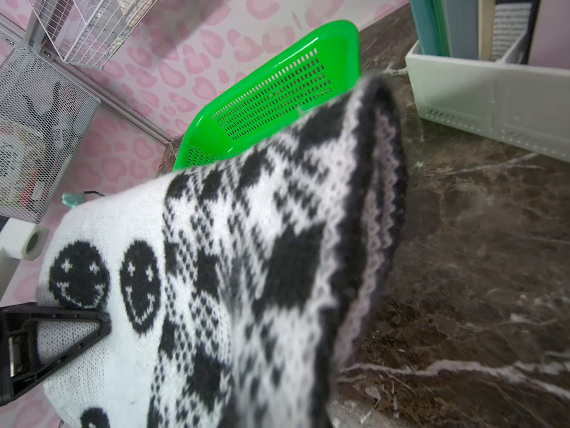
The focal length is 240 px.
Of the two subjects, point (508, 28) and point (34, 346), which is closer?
point (34, 346)

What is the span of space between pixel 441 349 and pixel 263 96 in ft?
1.375

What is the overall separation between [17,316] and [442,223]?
1.341 feet

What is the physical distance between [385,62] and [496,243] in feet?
0.954

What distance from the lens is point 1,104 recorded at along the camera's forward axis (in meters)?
0.486

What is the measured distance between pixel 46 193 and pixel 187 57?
448mm

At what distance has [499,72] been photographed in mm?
204

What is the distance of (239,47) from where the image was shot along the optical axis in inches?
21.28

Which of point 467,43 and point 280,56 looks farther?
point 280,56

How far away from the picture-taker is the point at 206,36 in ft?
1.741

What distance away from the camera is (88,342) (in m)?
0.210

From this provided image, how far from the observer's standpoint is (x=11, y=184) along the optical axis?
0.486 m

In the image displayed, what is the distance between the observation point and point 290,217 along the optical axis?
0.262 feet

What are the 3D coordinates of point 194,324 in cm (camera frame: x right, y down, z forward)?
(-6.3, 7.1, 16.1)

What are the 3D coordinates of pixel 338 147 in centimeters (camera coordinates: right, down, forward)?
(1.5, -1.8, 7.1)

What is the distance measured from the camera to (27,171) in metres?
0.506

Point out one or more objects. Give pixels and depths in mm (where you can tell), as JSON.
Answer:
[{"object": "scarf", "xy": [244, 259]}, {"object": "basket", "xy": [280, 85], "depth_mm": 414}]

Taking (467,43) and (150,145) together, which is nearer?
(467,43)
